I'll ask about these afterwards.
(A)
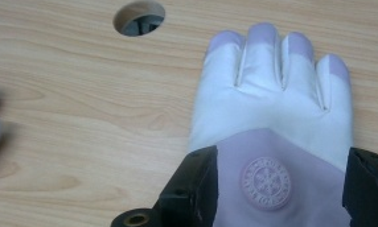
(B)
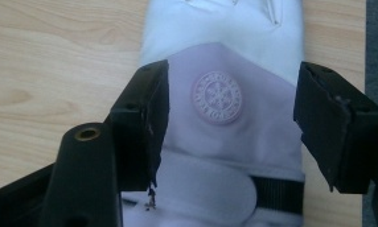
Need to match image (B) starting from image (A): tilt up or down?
Down.
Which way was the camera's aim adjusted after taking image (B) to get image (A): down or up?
Up.
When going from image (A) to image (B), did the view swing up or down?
Down.
